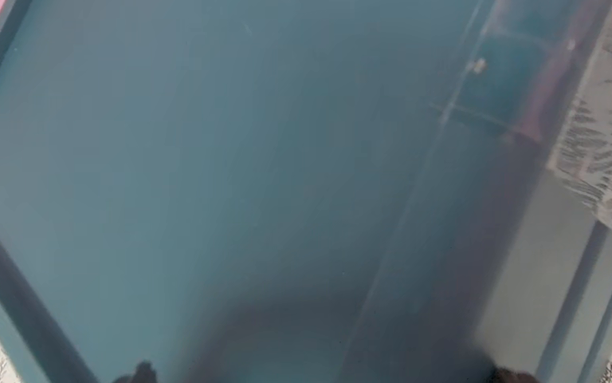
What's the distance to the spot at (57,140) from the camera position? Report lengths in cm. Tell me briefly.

From the viewpoint of this photo, the spot at (57,140) is 16.2 cm away.

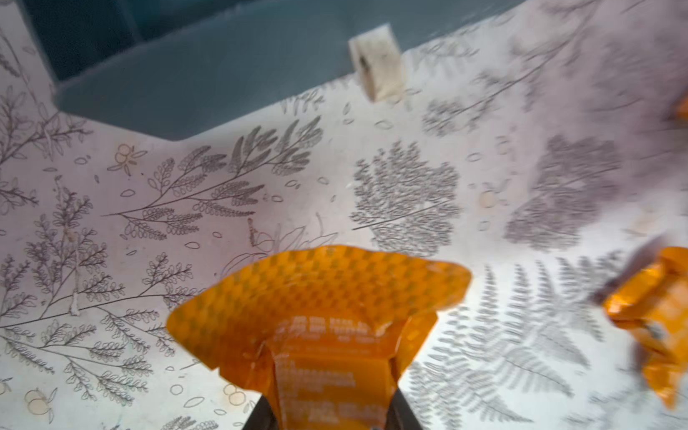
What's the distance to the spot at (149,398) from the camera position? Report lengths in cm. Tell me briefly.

From the viewpoint of this photo, the spot at (149,398) is 13.9 cm away.

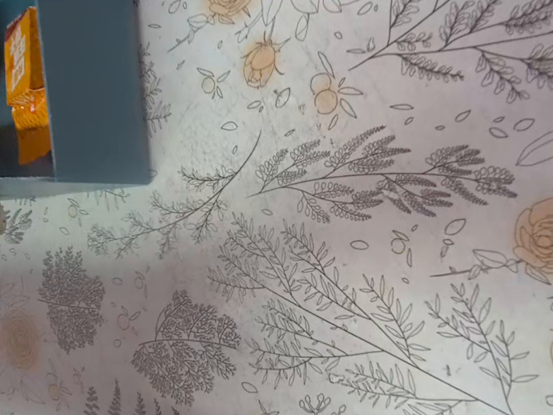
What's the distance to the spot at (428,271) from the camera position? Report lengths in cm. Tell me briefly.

From the viewpoint of this photo, the spot at (428,271) is 17.6 cm away.

